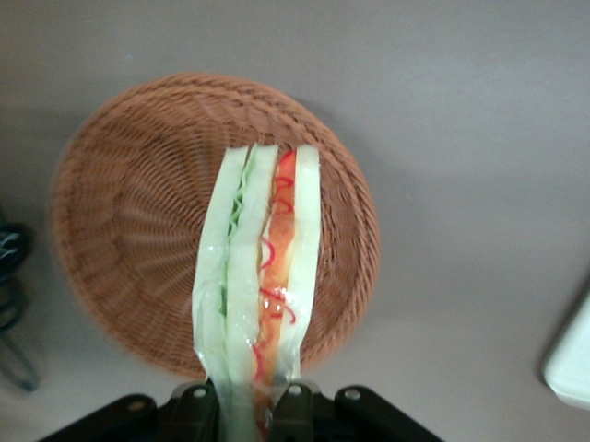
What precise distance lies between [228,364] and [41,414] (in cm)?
49.9

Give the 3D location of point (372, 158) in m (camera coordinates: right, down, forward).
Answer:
(0.069, -0.061, 0.328)

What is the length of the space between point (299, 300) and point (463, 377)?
1.141 feet

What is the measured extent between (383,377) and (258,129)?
0.301 m

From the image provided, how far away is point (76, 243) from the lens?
1.092ft

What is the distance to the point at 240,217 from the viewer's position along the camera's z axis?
0.147 meters

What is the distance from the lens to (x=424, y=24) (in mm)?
292

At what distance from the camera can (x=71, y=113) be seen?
33.7 centimetres

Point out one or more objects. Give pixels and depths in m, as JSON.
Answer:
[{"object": "wrapped sandwich", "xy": [262, 276], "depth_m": 0.135}, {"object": "reddish-brown wicker basket", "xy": [129, 231], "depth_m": 0.355}]

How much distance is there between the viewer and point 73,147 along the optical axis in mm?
296

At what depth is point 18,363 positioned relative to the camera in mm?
438

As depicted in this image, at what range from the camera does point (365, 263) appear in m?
0.300

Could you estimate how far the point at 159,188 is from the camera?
1.109 feet

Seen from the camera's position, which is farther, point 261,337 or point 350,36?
point 350,36

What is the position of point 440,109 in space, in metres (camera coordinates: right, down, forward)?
(0.125, -0.102, 0.311)

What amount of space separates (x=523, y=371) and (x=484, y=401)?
0.054 m

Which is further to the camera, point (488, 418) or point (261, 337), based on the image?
point (488, 418)

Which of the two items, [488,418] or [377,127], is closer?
[377,127]
